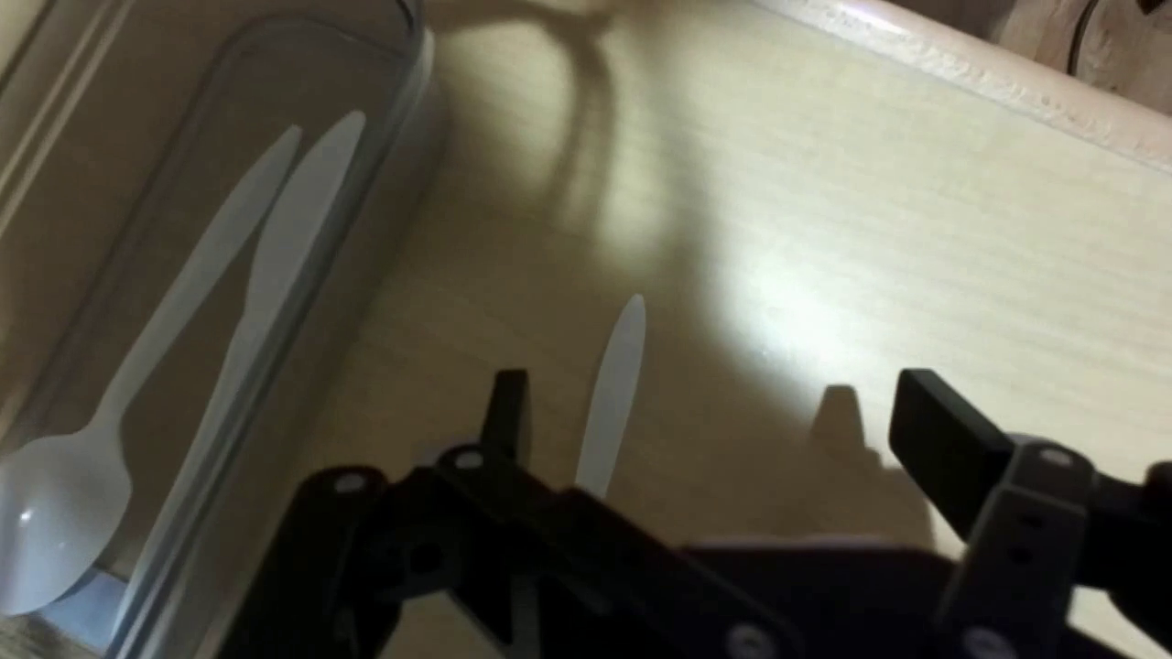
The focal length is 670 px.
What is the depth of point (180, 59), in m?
0.20
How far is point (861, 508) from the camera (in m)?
0.19
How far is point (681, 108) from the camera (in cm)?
20.4
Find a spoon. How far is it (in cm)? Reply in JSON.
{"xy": [62, 477], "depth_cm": 18.0}
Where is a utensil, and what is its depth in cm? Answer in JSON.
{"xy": [303, 204], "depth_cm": 19.3}
